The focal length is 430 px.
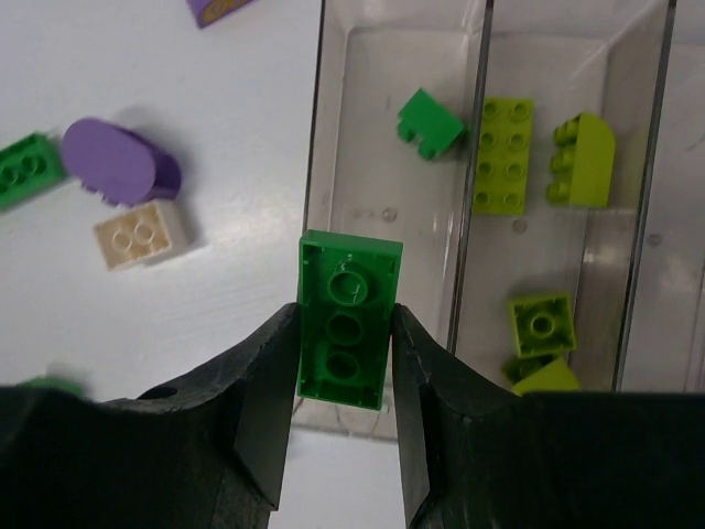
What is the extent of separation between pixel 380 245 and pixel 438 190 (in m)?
0.137

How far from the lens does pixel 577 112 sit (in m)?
0.251

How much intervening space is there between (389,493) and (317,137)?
0.230m

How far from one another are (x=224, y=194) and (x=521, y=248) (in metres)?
0.190

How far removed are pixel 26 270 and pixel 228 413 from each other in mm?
311

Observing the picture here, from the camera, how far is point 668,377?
0.849ft

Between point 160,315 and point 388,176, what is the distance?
0.583ft

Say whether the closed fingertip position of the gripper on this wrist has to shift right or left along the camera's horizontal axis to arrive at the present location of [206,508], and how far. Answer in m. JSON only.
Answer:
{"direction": "left", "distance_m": 0.019}

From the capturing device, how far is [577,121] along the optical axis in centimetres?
22.4

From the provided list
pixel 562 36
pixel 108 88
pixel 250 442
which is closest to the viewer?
pixel 250 442

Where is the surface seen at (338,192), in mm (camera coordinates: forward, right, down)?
(270, -14, -43)

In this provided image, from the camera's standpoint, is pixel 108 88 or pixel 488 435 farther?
pixel 108 88

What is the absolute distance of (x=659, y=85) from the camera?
19.2 cm

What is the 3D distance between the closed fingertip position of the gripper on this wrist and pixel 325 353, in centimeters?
1.5

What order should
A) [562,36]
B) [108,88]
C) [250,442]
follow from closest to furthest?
[250,442] → [562,36] → [108,88]

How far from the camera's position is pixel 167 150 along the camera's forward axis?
28.1cm

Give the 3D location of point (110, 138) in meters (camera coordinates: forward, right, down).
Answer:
(0.252, -0.147, -0.073)

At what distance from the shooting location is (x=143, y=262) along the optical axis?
0.948ft

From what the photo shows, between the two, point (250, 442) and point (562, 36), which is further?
point (562, 36)

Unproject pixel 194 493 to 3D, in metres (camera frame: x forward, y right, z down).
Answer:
(0.062, -0.024, 0.034)

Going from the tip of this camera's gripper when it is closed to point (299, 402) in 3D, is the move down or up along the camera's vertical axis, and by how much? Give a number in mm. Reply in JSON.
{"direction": "down", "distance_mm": 58}

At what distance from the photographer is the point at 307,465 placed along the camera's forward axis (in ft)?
0.946

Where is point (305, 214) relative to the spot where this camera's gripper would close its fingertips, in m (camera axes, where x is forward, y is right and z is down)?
(0.060, -0.021, -0.041)

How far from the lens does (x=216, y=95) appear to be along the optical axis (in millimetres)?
274

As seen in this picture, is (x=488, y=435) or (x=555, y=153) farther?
(x=555, y=153)

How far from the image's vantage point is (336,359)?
0.491ft

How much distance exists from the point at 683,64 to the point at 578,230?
0.109 meters
